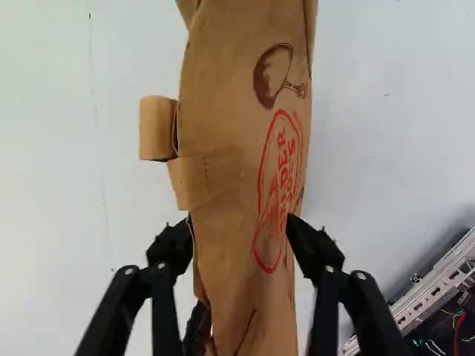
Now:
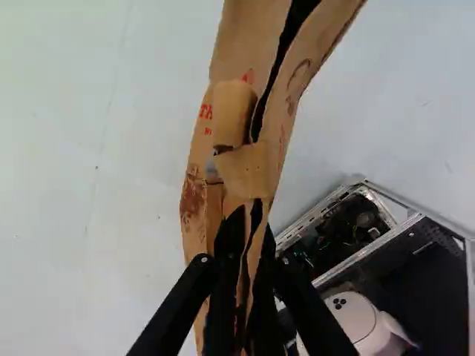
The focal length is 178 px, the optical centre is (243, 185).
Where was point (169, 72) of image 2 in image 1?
hidden
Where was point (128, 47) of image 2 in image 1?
[104, 117]
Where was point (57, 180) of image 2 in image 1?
[75, 290]
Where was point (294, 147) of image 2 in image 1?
[379, 187]
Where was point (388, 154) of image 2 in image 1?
out of view
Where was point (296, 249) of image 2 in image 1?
[417, 338]
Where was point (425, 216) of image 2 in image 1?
out of view
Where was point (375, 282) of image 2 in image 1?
out of view
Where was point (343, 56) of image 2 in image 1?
[435, 26]
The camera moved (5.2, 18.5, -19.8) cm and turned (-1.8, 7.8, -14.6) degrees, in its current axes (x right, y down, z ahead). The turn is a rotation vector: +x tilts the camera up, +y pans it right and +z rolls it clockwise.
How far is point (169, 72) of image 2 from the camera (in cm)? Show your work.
Match in image 1: hidden, so can't triangulate
Depth by eye: about 55.0 cm
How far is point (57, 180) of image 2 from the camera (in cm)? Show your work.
Match in image 1: (75, 290)
Lens distortion: too large to triangulate
Depth by eye: about 67.4 cm
